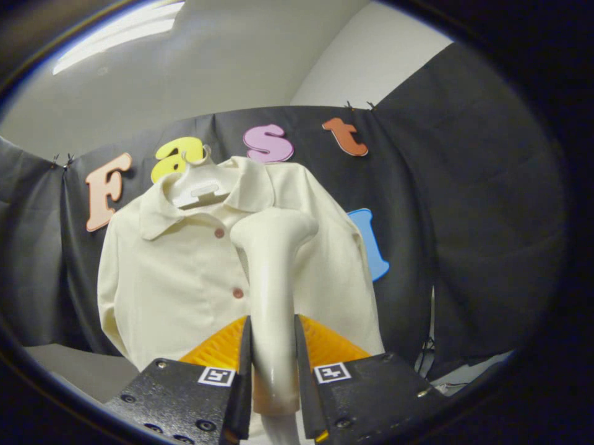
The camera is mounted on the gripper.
(1) please estimate depth for the single cream shirt at pixel (171, 278)
Report lengths in centimetres.
Solution: 22.9 centimetres
(2) Is it the spot at (313, 355) or the spot at (124, 331) that's farther from the camera?
Solution: the spot at (124, 331)
(3) Am I right that the spot at (312, 157) is closer to the camera than the spot at (337, 279), or not?
Solution: no
